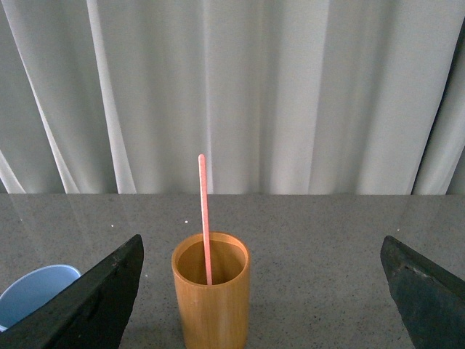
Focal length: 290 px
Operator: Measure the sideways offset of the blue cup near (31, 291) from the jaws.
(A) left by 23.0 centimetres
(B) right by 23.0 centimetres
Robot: A
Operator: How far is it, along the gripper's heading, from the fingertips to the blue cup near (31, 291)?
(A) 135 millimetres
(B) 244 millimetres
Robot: A
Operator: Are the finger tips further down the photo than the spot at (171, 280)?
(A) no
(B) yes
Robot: A
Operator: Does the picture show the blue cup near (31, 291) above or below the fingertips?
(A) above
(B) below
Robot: B
